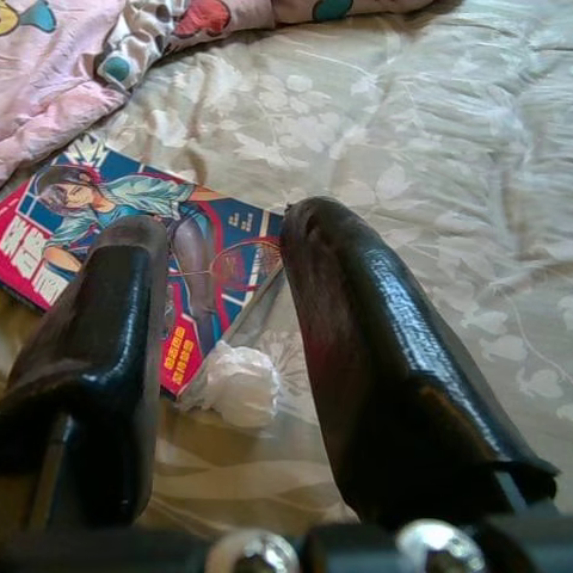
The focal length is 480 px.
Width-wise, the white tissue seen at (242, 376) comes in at 43mm.
